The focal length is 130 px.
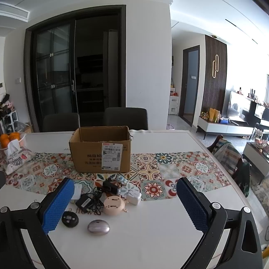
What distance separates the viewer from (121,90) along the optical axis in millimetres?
1590

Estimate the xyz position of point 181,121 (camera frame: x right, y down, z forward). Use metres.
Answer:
(1.347, -0.380, 3.485)

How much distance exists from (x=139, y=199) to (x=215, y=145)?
675mm

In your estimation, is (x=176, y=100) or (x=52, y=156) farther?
(x=176, y=100)

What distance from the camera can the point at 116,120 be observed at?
3.485 ft

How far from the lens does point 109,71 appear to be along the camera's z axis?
1.660 meters

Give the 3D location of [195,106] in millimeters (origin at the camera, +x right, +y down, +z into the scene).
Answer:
(1512, -693, 2848)

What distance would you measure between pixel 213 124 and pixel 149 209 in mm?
2615

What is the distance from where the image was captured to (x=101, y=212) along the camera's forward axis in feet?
1.119

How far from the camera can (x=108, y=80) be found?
67.66 inches

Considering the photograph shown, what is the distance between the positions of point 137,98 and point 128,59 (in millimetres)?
538

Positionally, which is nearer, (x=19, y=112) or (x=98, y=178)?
(x=98, y=178)

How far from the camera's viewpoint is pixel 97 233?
10.18 inches

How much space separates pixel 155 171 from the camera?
1.758 ft

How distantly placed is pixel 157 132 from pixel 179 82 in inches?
132.57

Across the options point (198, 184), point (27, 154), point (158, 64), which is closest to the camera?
point (198, 184)

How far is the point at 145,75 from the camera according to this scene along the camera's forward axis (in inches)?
60.32
